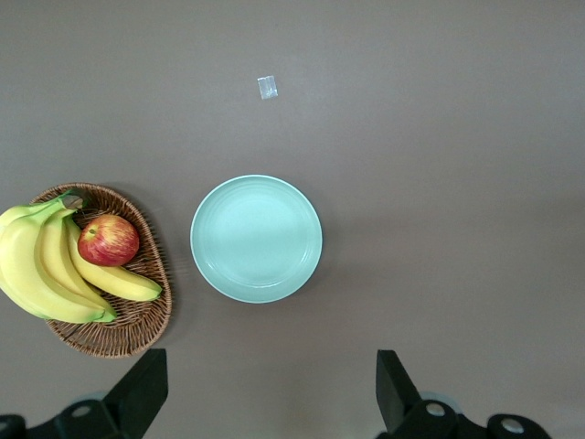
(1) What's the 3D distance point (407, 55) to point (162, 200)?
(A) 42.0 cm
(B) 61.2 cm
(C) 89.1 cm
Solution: (A)
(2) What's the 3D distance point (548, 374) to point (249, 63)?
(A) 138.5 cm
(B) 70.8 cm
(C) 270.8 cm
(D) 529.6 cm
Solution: (B)
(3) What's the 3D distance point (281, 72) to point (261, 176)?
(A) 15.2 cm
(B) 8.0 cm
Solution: (A)
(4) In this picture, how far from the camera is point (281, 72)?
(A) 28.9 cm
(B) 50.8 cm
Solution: (B)
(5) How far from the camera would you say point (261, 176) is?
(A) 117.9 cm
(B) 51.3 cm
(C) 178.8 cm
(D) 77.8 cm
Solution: (B)
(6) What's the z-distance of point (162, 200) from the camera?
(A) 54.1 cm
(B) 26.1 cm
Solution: (A)
